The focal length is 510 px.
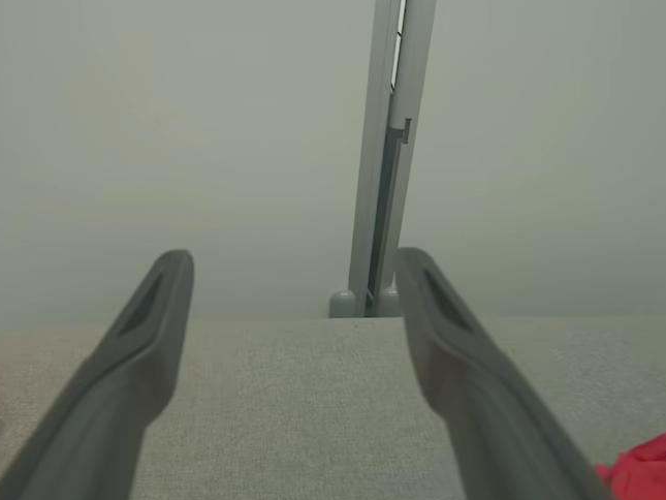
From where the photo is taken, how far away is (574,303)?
846mm

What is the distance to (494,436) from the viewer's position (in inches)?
2.67

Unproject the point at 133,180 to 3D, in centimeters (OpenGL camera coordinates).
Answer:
(-27.0, 9.5, -67.0)

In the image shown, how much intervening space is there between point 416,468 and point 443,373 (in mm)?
267

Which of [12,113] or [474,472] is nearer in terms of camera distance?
[474,472]

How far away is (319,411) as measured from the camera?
0.361 metres

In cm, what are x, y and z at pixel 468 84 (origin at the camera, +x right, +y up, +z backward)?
(18.0, 22.1, -67.7)

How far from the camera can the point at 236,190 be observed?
69.3cm

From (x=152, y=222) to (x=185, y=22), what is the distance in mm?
272

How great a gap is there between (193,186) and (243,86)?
0.152 m

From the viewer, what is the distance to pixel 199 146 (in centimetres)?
66.0

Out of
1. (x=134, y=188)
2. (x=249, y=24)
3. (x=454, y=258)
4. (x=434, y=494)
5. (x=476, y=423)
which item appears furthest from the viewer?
(x=454, y=258)

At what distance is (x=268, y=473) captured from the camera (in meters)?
0.306

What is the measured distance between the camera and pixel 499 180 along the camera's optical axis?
74.2 centimetres

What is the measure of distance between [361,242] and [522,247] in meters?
0.250

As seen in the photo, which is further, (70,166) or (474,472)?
(70,166)

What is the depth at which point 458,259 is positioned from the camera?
793mm

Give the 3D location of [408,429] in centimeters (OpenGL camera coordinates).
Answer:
(5.0, -12.0, -34.9)

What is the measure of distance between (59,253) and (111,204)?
112mm

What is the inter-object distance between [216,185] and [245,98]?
0.411 ft

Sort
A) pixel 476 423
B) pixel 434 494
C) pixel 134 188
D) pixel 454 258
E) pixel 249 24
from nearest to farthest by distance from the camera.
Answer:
pixel 476 423
pixel 434 494
pixel 249 24
pixel 134 188
pixel 454 258

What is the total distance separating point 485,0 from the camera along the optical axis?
0.633 m

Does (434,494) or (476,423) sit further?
(434,494)
